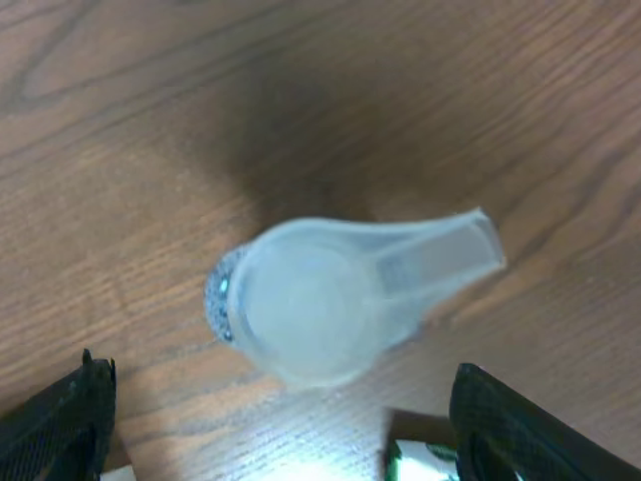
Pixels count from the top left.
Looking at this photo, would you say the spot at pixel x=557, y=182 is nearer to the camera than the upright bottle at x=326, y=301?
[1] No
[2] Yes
[1]
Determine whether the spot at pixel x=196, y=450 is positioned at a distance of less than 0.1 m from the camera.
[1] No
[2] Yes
[1]
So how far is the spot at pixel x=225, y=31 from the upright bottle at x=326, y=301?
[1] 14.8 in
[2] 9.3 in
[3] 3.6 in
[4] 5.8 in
[2]
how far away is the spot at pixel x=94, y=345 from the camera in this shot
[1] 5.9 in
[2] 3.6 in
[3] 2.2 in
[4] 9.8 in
[4]
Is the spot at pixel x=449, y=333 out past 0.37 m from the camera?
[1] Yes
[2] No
[2]
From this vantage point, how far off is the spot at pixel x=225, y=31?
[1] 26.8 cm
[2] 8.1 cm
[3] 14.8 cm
[1]
